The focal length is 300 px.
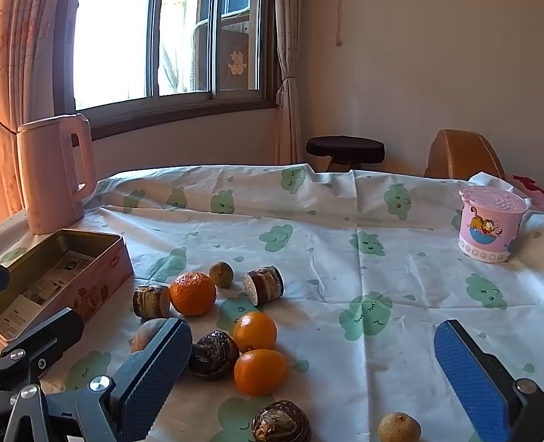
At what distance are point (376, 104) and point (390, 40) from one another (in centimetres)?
60.5

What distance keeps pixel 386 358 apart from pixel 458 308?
0.109m

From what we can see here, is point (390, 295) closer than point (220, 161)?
Yes

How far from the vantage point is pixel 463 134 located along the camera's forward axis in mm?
1241

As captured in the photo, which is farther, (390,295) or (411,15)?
(411,15)

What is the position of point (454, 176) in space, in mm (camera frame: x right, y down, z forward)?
(772, -201, 1076)

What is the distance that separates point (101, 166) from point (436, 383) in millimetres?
1467

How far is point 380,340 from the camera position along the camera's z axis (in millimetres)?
225

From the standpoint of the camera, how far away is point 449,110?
77.29 inches

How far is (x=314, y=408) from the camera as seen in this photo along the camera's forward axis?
0.565 feet

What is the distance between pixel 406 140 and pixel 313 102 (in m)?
0.905

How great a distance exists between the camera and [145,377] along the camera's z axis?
0.246 feet

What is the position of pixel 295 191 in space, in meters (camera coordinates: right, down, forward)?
(0.038, -0.047, 0.479)

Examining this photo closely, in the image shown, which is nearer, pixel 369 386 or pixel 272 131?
pixel 369 386

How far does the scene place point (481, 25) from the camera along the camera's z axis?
1522 mm

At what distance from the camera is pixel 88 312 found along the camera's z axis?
0.260m

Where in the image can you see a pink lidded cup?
(490,224)

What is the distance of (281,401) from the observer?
18.1cm
